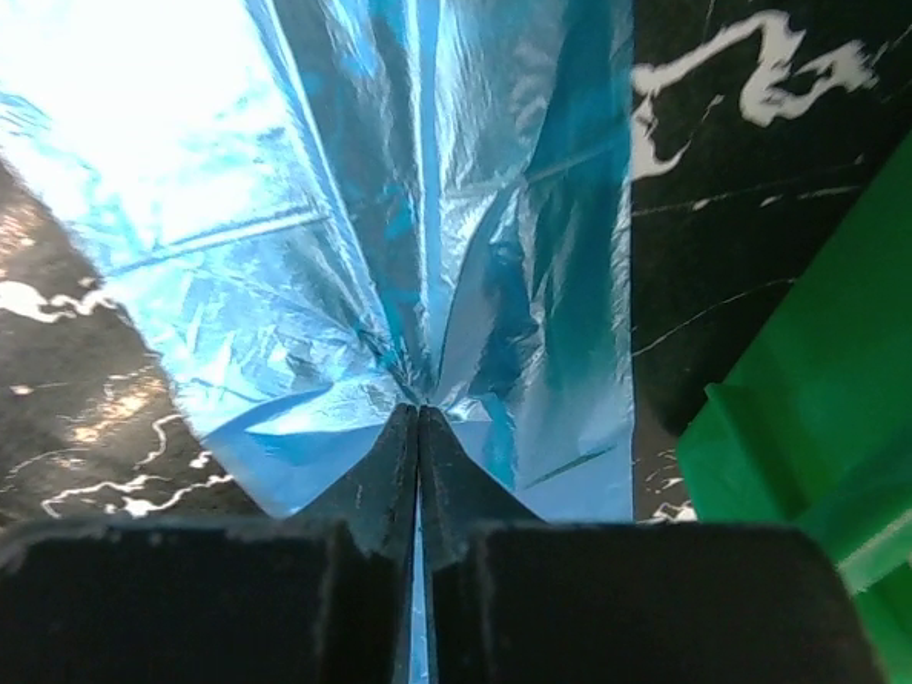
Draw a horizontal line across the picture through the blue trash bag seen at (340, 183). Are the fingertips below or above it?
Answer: below
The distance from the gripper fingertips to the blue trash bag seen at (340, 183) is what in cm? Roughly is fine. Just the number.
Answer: 6
